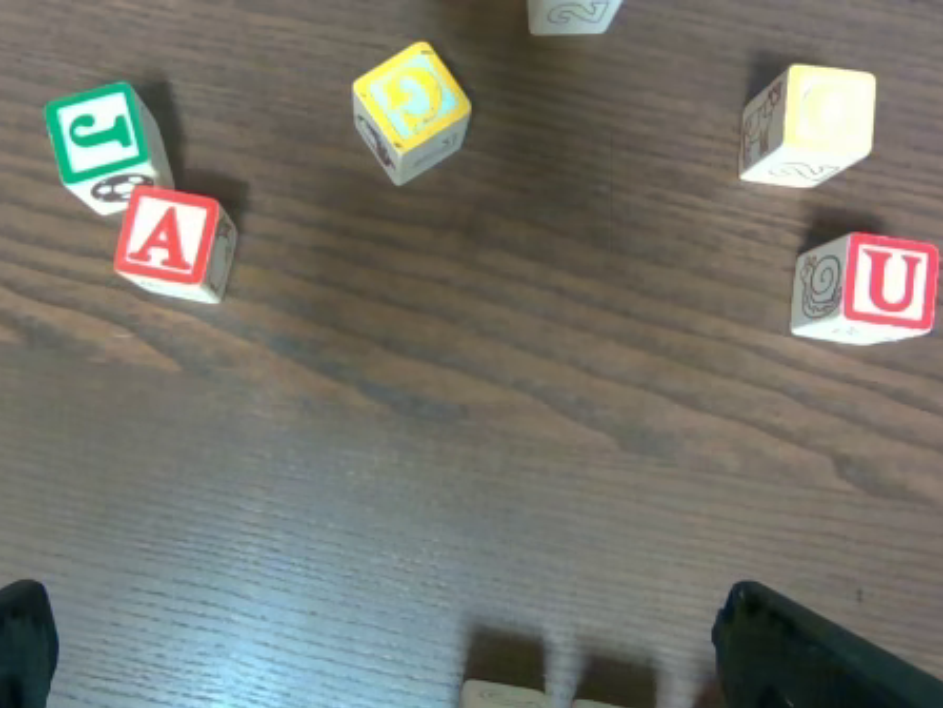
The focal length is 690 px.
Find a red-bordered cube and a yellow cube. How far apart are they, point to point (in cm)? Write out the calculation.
Red-bordered cube: pixel (175, 243), depth: about 22.3 cm
Yellow cube: pixel (807, 138), depth: about 22.6 cm
Difference in the image plane: about 21.2 cm
Depth difference = 22.6 - 22.3 = 0.3 cm
Total distance = sqrt(difference in the image plane^2 + depth difference^2) = sqrt(21.2^2 + 0.3^2) = 21.2 cm
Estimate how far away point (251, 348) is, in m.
0.251
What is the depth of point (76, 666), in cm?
24.3
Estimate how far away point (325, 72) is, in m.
0.259
